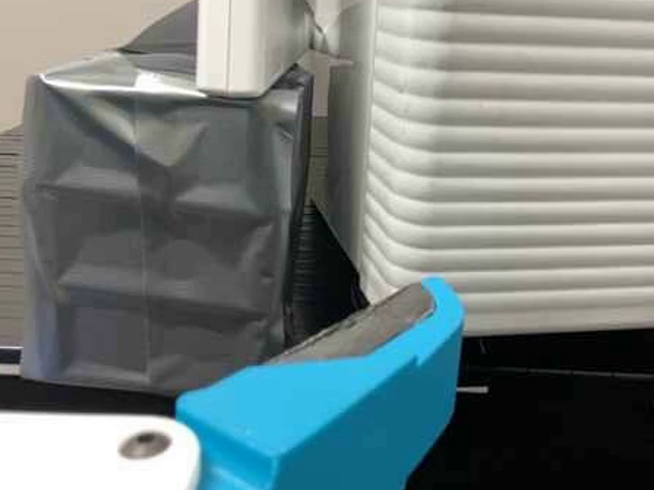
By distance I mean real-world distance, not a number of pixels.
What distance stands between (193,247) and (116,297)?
0.112ft

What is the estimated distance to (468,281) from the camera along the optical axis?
0.639 feet

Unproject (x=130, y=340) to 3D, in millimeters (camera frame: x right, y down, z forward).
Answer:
(-69, 33, 231)

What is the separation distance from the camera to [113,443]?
6.6 cm

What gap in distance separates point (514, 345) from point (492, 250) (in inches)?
3.81

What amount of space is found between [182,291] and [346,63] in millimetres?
105

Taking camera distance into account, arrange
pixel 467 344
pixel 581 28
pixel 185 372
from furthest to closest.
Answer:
pixel 467 344, pixel 185 372, pixel 581 28

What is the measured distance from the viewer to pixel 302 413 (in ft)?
0.240

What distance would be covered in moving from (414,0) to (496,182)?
2.23 inches

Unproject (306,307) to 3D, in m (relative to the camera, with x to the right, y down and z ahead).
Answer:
(-0.009, 0.028, 0.284)

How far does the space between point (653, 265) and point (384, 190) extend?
8.9 cm

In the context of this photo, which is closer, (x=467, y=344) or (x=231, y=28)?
(x=231, y=28)

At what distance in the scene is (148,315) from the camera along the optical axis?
0.744 ft

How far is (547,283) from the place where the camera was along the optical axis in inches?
7.83

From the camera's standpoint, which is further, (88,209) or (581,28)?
(88,209)

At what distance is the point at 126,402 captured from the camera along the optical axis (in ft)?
0.843

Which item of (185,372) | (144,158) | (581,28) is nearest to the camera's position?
(581,28)

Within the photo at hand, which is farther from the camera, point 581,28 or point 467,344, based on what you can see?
point 467,344

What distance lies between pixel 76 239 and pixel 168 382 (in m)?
0.062

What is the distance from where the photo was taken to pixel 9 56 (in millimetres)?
728

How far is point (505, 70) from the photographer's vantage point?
0.173m

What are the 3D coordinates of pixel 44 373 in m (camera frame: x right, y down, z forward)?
(-0.101, 0.046, 0.239)

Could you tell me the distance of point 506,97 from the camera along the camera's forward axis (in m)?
0.176
